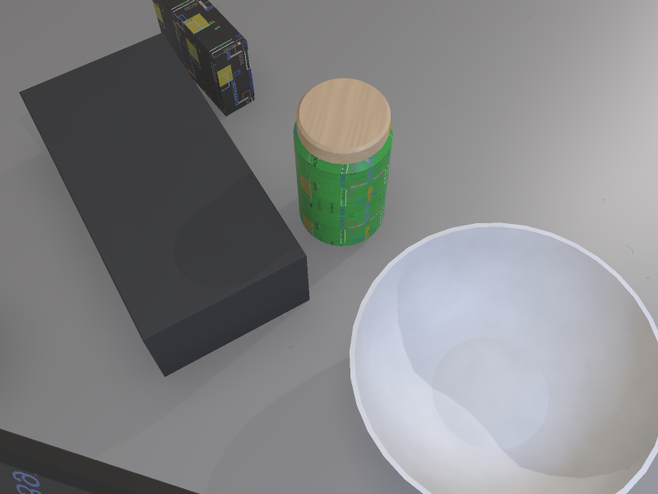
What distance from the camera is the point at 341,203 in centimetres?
49.8

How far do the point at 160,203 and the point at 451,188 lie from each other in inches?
8.68

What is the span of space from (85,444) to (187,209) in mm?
164

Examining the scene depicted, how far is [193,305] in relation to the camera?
45.9 centimetres

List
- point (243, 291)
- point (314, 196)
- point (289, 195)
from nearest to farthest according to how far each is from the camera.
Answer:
point (243, 291), point (314, 196), point (289, 195)

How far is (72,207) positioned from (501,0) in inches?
16.01

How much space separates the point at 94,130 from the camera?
52.2 cm

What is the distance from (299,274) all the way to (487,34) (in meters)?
0.300

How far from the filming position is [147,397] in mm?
503

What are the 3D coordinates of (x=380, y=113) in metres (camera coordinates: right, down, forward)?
(0.031, -0.082, 0.464)

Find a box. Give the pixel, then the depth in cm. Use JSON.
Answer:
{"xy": [209, 50], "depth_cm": 55.5}

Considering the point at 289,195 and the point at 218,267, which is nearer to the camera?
the point at 218,267

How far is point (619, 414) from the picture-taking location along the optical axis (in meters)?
0.465

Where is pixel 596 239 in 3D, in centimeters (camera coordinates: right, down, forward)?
(19.7, -0.6, 55.7)

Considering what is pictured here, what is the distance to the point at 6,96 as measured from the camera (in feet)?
2.048

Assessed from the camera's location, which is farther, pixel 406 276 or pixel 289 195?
pixel 289 195

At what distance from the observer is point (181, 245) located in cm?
47.9

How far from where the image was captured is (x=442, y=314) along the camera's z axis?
0.516 meters
